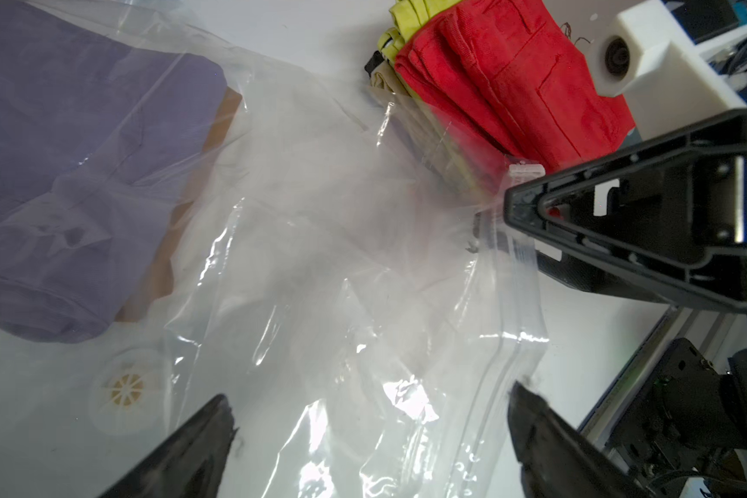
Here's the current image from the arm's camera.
How far does the vacuum bag at x=318, y=256 sit to either side of the jaws? A rough figure will do. -> 56 millimeters left.
What's the approach-axis offset to the vacuum bag at x=318, y=256 from the fingertips? A rough figure will do. -> Around 204 millimeters.
